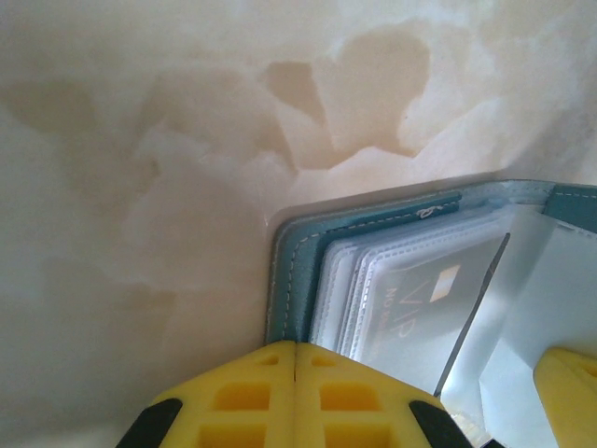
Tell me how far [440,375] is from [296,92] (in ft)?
0.410

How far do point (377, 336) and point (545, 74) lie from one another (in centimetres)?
8.9

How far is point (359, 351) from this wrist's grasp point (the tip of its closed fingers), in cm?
1.7

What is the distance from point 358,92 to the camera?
0.072 m

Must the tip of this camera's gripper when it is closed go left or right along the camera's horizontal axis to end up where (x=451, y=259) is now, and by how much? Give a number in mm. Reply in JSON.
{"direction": "right", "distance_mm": 43}

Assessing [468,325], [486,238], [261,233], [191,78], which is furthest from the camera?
[468,325]

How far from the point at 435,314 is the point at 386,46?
0.253 ft

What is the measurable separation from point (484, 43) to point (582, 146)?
0.295 feet

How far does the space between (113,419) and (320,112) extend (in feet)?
0.249

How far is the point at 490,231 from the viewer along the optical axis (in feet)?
0.353

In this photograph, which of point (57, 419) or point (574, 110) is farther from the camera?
point (574, 110)

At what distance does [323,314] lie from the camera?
85 millimetres

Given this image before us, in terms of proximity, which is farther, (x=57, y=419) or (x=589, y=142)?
(x=589, y=142)

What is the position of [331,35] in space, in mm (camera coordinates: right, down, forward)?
(7, -33, 63)

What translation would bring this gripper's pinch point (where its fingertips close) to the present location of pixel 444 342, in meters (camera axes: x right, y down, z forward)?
(0.052, 0.005, 0.032)

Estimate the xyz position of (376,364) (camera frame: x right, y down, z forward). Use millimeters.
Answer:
(24, 39, 105)

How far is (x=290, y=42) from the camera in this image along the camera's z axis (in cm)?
6.0

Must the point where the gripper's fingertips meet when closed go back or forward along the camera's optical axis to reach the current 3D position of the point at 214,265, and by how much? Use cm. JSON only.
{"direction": "back", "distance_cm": 2.1}

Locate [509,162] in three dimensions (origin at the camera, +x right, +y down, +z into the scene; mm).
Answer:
(70, -21, 117)

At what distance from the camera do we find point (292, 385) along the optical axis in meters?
0.070

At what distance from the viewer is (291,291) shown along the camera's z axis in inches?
3.28

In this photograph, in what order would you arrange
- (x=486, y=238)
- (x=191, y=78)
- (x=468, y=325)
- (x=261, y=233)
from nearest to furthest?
(x=191, y=78) → (x=261, y=233) → (x=486, y=238) → (x=468, y=325)

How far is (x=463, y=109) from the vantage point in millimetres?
92

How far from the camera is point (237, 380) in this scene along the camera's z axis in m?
0.072

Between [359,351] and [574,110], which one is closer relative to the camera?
[359,351]

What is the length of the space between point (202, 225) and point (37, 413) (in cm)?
4.6

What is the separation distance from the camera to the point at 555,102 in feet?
0.379
